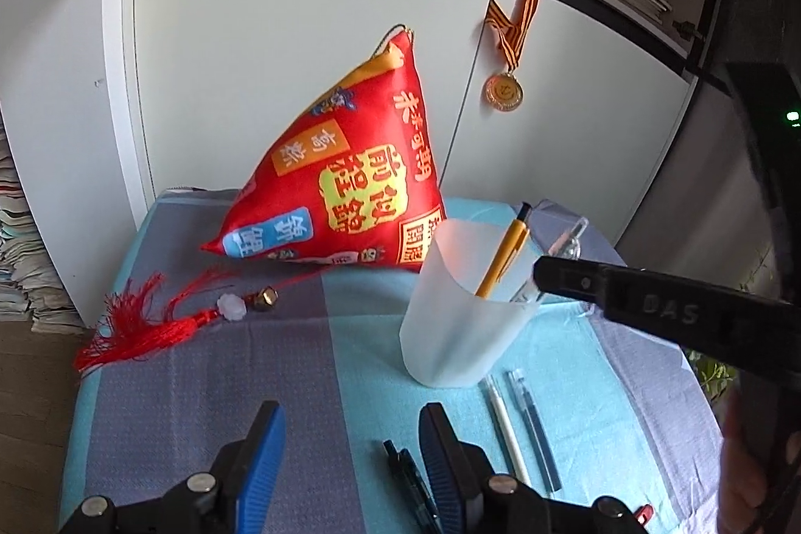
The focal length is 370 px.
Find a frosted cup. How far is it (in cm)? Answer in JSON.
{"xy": [454, 333], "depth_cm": 20.7}
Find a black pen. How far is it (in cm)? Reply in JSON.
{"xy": [404, 468], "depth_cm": 20.5}
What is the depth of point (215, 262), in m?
0.300
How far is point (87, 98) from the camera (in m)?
0.361
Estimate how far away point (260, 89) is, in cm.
47.0
